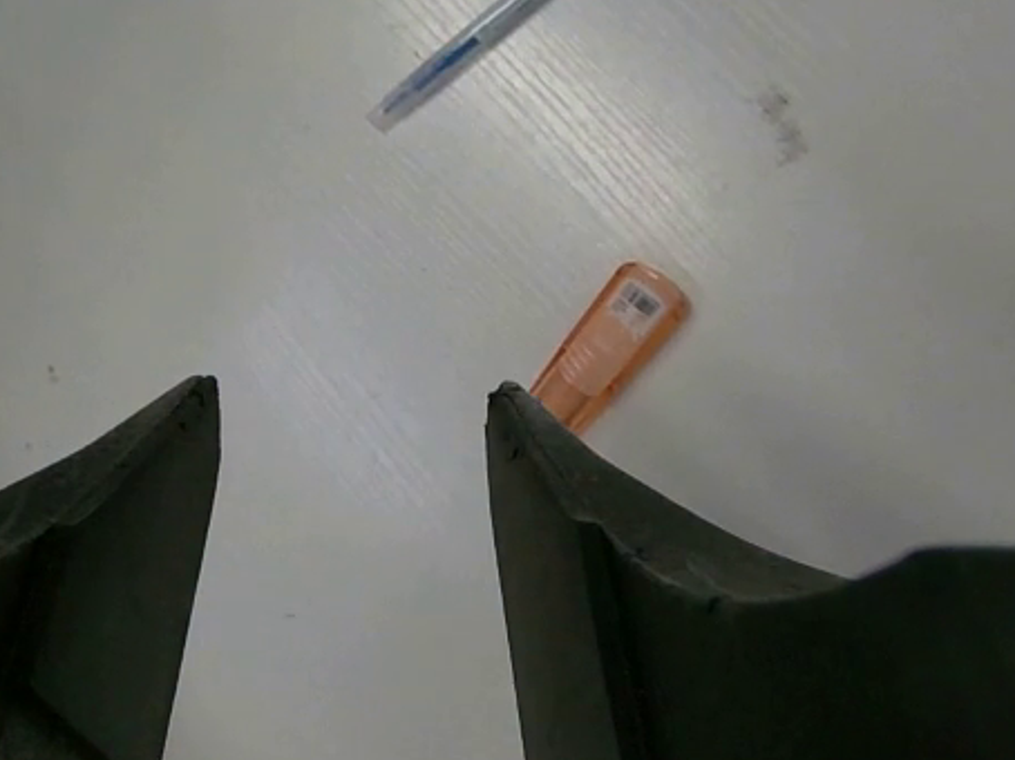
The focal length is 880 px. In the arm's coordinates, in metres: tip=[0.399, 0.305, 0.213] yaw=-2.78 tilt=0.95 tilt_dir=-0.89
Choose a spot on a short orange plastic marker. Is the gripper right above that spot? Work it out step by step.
Short orange plastic marker: at (640, 309)
Spot straight below the gripper: (573, 346)
Offset right in the picture: about 0.023 m
Offset up in the picture: about 0.014 m
Picture right, in the arm's axes = (cos(yaw), sin(yaw)) = (cos(-2.78), sin(-2.78)) = (-0.935, -0.354)
Picture up, in the arm's axes = (-sin(yaw), cos(yaw)) = (0.354, -0.935)
Move = offset right * picture right + offset up * picture up = 0.023 * (-0.935, -0.354) + 0.014 * (0.354, -0.935) = (-0.017, -0.021) m
Target = tip + move = (0.399, 0.305) + (-0.017, -0.021) = (0.382, 0.284) m
Distance to move = sqrt((-0.017)^2 + (-0.021)^2) = 0.027 m
Lined up (within 0.02 m)? 0.027 >= 0.02, so no
